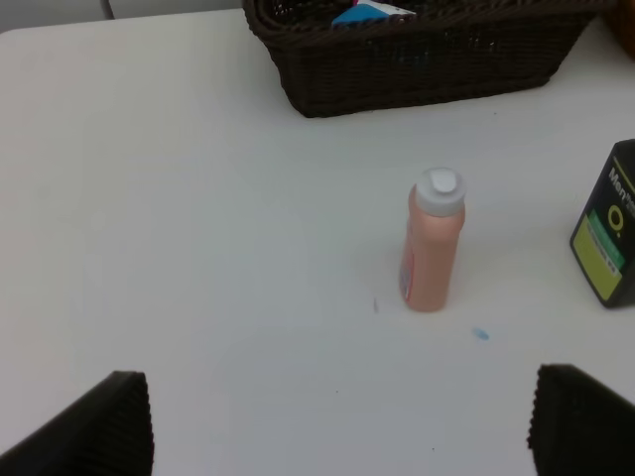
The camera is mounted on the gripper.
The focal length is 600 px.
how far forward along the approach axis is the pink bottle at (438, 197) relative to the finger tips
Estimated 9 in.
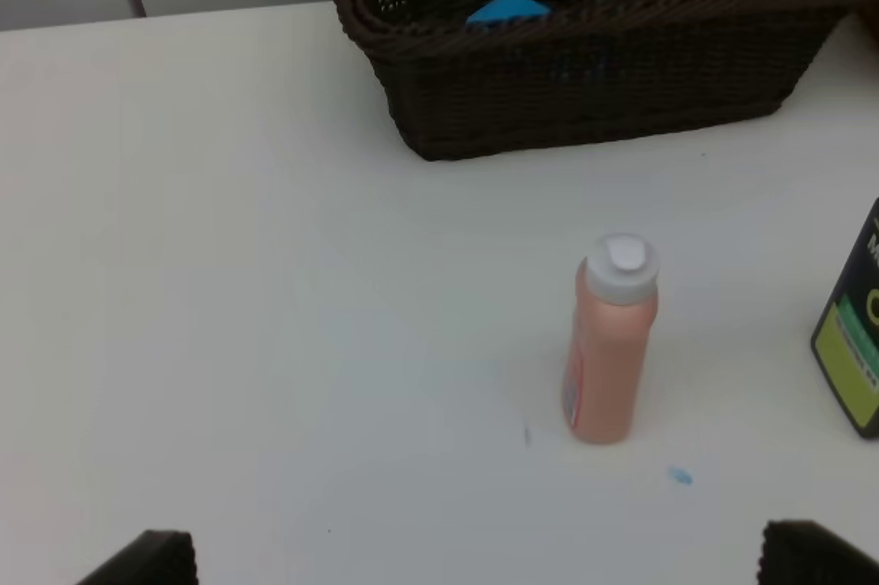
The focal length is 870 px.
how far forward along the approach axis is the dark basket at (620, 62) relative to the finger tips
Estimated 17 in.
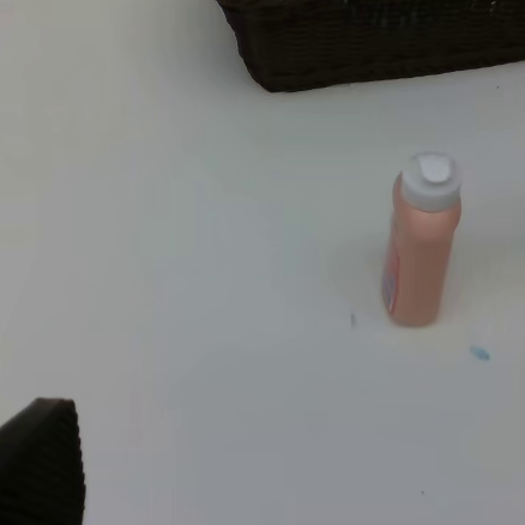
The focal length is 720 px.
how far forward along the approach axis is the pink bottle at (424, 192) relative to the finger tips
Estimated 9 in.
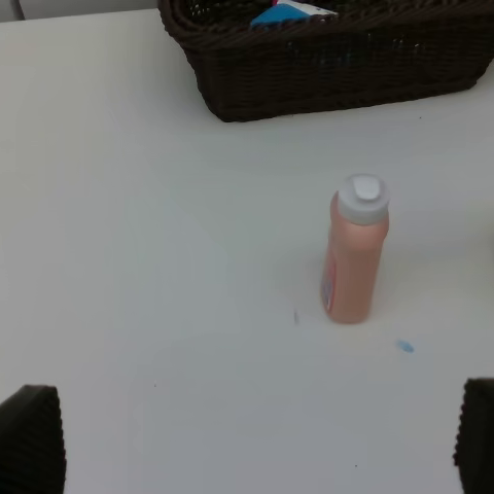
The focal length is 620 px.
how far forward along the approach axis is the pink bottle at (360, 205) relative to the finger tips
Estimated 9 in.
